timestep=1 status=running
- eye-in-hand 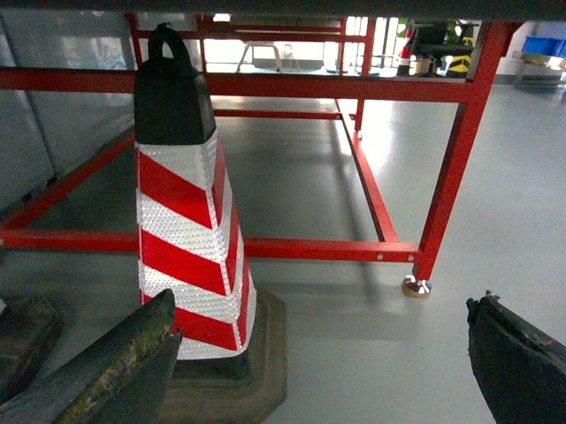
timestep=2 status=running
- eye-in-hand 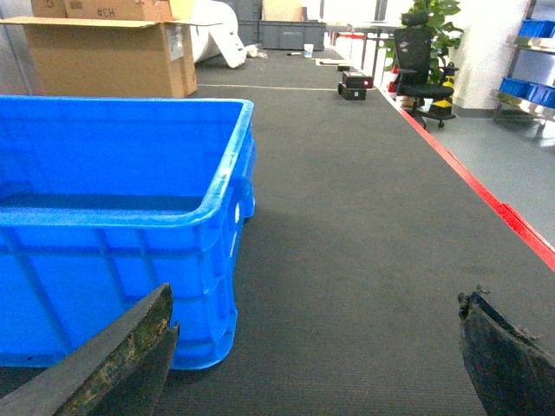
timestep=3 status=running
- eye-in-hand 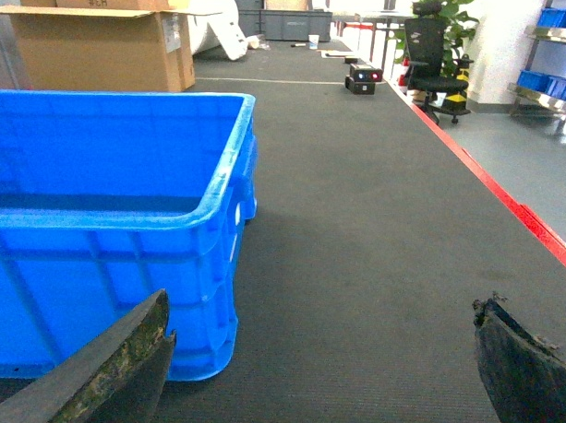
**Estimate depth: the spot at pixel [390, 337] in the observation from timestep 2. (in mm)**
355

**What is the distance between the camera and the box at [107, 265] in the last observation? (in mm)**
249

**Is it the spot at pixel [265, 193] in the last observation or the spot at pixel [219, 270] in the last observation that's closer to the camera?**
spot at pixel [219, 270] in the last observation

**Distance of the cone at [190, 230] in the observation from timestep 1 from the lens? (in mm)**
560

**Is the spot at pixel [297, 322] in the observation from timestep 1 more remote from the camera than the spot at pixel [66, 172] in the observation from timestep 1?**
No.

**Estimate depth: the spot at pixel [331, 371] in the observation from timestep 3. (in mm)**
330

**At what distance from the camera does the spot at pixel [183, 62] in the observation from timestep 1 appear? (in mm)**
482

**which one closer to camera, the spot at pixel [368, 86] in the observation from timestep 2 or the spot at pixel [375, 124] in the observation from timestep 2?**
spot at pixel [375, 124] in the observation from timestep 2

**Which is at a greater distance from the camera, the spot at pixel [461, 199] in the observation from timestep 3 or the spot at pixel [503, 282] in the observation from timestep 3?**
spot at pixel [461, 199] in the observation from timestep 3

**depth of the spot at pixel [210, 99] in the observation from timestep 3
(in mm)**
495

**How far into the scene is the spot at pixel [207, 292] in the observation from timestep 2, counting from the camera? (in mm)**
276

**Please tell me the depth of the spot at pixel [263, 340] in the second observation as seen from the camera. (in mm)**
350

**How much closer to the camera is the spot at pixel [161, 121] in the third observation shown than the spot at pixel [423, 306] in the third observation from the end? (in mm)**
415

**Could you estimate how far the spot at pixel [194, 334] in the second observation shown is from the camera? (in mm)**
297

